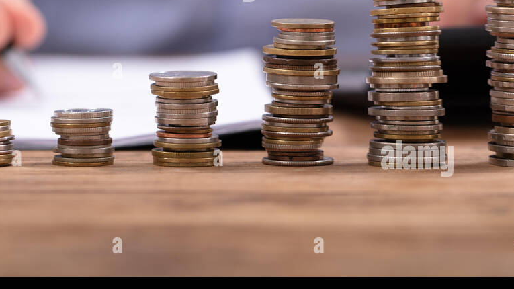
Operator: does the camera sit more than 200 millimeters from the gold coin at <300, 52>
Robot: Yep.
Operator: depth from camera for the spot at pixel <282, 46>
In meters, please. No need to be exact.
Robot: Somewhere near 0.35 meters.
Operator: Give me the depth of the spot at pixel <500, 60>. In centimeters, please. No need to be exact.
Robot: The depth is 34 centimeters.
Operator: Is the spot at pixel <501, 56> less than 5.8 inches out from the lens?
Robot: Nope.
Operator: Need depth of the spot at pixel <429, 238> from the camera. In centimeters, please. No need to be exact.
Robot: It's 28 centimeters away.
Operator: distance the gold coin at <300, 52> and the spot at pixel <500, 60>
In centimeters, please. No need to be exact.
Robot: Straight line: 6 centimeters.
